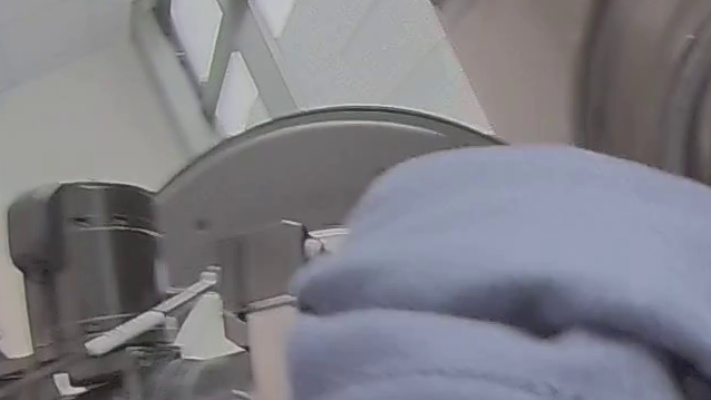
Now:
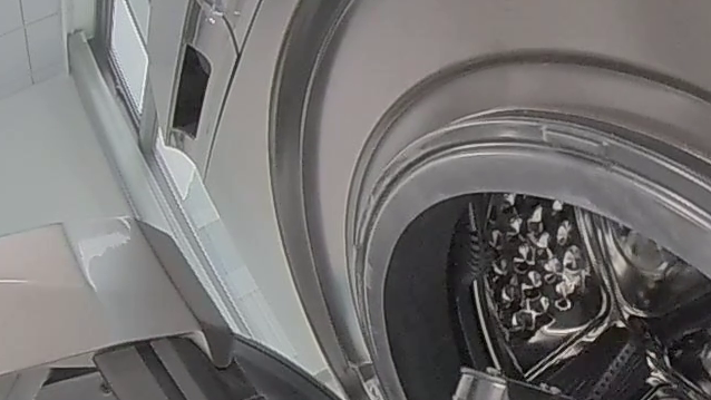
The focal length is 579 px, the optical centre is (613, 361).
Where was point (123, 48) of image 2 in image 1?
[187, 14]
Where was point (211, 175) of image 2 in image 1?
[469, 20]
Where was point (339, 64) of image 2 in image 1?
out of view
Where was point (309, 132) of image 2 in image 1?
out of view
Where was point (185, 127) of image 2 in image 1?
out of view
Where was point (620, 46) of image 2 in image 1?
out of view
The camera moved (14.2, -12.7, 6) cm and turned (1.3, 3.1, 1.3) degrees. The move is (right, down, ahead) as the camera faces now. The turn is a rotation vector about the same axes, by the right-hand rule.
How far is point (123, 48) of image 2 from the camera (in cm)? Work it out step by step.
Same point in image 1: (187, 14)
Lens distortion: too large to triangulate
Depth ≈ 242.4 cm
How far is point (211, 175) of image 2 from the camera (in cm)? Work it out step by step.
Same point in image 1: (469, 20)
Lens distortion: too large to triangulate
Depth ≈ 34.2 cm
